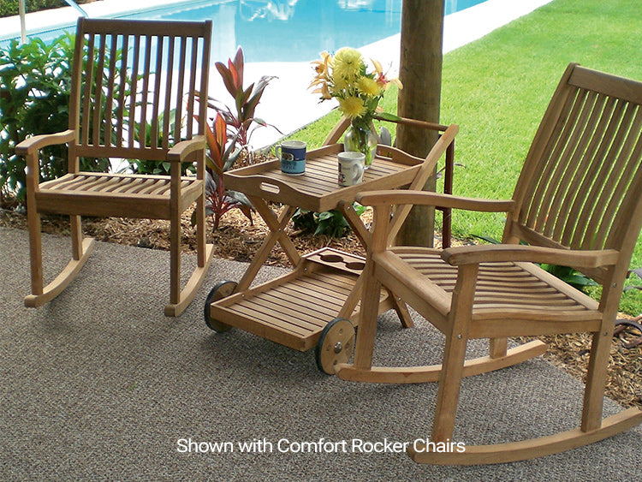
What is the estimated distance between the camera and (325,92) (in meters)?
2.60

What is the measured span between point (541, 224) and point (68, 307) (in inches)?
72.5

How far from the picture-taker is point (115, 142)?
376cm

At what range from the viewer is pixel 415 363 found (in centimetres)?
260

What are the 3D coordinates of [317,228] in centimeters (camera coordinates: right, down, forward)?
(-2, -6, 367)

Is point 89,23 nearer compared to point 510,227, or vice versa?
point 510,227

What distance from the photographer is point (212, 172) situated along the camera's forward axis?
362 cm

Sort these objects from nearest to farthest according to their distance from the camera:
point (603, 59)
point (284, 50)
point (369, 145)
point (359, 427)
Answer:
point (359, 427) < point (369, 145) < point (603, 59) < point (284, 50)

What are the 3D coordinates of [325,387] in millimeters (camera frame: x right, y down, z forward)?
(16, 492, 2449)

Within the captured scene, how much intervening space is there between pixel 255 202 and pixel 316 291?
46 centimetres

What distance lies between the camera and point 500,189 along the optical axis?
4.32 metres

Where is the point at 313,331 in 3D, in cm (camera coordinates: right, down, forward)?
(-3, 31, 250)

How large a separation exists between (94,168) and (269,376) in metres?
1.76

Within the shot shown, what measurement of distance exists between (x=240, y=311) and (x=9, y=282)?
1.14 metres

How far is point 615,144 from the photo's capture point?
217 cm

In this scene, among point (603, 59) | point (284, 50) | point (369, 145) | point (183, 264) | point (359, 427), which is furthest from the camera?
point (284, 50)

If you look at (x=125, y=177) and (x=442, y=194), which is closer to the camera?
(x=442, y=194)

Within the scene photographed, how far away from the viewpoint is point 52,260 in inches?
130

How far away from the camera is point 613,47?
7203 mm

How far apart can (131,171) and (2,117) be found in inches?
28.1

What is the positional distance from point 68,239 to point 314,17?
7.49 m

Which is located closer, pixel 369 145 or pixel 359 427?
pixel 359 427

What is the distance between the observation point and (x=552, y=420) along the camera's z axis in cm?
232
